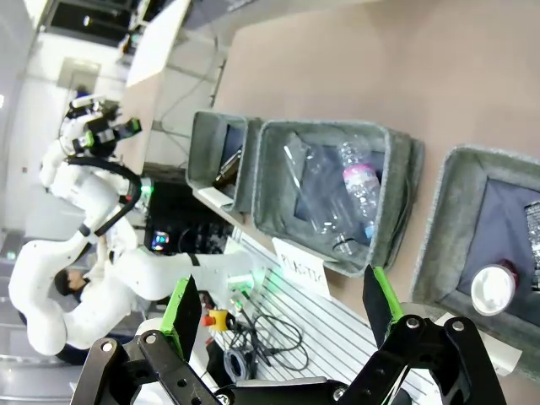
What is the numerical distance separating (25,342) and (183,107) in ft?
10.41

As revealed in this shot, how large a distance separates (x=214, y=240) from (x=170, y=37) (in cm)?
157.6

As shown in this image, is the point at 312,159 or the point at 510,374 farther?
the point at 312,159

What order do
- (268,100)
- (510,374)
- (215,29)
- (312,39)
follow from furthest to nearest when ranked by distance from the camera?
(215,29)
(268,100)
(312,39)
(510,374)

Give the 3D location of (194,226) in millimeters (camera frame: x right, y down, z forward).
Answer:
(-577, 137, 2292)

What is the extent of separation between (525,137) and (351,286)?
0.38 metres

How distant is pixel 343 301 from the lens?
53.7 cm

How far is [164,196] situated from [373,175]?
1.64m

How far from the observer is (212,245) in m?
2.51

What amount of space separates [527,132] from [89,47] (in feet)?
19.55

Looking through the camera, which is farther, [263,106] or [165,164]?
[165,164]

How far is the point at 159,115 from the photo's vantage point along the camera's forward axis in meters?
1.74

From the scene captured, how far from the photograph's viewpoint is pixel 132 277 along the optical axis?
72.0 cm

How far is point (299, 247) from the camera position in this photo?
0.53 m

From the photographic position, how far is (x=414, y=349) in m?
0.09

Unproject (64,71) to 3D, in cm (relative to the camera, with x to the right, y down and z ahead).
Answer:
(-357.9, -238.6, 412.6)

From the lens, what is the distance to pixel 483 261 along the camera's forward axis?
1.146ft

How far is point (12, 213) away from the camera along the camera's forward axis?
4068 mm

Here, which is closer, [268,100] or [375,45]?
[375,45]

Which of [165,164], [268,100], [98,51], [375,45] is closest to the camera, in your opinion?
[375,45]

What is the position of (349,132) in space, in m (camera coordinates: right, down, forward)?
(0.132, -0.125, 0.489)

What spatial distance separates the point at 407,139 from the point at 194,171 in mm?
626

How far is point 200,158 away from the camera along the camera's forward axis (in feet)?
2.87
